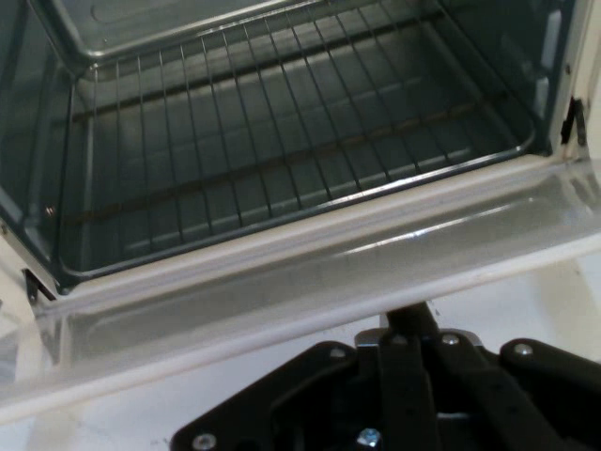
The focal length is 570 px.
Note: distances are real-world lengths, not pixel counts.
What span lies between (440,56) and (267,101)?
0.516 feet

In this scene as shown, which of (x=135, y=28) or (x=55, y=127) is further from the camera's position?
(x=135, y=28)

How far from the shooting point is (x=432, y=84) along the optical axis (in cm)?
48.1

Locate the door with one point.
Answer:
[282,281]

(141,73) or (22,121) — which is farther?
(141,73)

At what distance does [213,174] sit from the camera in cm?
46.7

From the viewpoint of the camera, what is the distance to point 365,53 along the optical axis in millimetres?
525

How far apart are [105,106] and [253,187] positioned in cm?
19.1

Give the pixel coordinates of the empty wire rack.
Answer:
(282, 150)

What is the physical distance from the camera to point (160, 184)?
1.535ft

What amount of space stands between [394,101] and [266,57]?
144 millimetres

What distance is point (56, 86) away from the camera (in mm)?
523

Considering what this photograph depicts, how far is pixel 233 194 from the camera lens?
0.449 m

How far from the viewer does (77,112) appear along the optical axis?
53.3 centimetres

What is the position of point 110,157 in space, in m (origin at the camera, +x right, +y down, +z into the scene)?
(-0.166, -0.059, 0.497)

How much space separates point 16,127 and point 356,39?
11.97 inches

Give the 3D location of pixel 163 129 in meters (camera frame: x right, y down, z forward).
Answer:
(-0.123, -0.086, 0.511)

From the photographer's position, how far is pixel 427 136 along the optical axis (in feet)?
1.464

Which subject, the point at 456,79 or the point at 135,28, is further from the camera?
the point at 135,28
